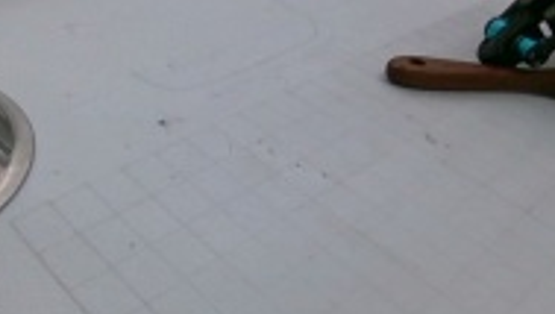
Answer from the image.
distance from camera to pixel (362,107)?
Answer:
0.377m.
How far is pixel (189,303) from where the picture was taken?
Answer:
Close to 0.247m.
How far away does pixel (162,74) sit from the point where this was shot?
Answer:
Looks like 0.373m.
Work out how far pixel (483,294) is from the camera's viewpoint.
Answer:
It's about 0.275m away.
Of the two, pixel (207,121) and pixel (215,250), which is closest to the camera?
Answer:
Looks like pixel (215,250).
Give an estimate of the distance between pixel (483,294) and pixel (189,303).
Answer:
Somewhere around 0.123m.
